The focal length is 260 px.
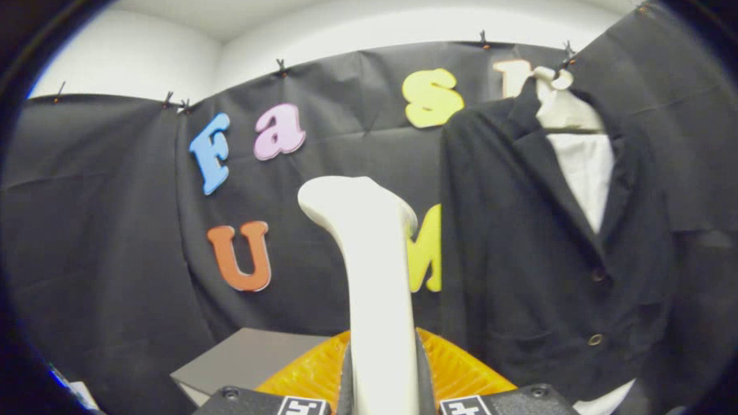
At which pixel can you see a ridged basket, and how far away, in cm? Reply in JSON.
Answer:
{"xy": [459, 371], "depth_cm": 7.9}

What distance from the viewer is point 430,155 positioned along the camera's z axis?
30.08 inches

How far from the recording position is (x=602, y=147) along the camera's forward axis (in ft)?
0.866

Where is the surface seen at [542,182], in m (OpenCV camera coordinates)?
(0.225, -0.042, 0.289)

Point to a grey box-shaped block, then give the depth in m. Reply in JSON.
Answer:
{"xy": [239, 360], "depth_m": 0.415}

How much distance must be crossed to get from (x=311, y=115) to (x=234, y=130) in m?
0.336

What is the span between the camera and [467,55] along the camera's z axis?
753 millimetres

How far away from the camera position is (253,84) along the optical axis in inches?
34.64

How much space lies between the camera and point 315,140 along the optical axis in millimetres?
826

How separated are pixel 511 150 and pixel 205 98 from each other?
121.6 centimetres

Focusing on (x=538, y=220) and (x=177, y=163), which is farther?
(x=177, y=163)

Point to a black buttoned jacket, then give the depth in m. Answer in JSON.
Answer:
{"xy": [538, 269], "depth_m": 0.283}

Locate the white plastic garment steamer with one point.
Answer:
(375,312)

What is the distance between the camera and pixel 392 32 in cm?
80.8

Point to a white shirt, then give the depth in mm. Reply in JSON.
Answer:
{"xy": [586, 172], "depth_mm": 275}

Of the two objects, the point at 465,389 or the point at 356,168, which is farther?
the point at 356,168

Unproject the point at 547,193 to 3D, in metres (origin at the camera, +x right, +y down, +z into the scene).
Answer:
(0.233, -0.026, 0.287)

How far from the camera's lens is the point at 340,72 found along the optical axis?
81.4 cm

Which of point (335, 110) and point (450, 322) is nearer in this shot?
point (450, 322)

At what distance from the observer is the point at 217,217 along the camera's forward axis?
0.890 meters

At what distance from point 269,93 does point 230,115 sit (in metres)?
0.196

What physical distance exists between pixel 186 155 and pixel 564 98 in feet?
4.207
